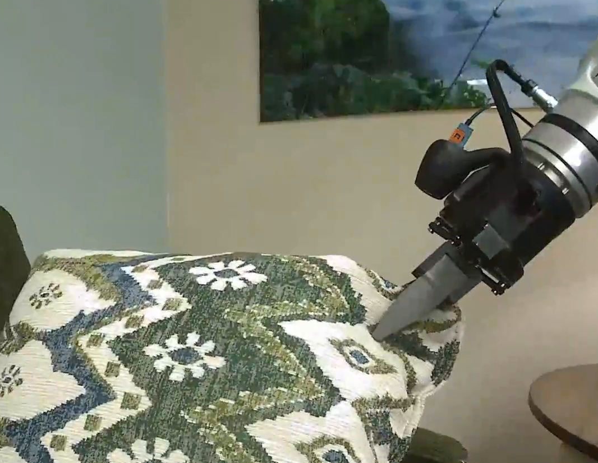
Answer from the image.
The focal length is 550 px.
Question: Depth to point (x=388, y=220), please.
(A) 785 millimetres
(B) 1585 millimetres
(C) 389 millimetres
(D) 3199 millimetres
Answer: B

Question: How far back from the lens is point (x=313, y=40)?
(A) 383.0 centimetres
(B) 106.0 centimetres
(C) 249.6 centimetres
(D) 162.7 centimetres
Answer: D

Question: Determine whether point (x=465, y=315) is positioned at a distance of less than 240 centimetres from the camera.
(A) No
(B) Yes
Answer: B

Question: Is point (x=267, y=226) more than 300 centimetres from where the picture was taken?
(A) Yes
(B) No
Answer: B

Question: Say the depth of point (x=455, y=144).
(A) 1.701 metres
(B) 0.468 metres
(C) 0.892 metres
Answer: B

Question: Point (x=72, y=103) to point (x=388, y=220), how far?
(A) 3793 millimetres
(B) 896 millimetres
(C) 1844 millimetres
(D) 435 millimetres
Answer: B

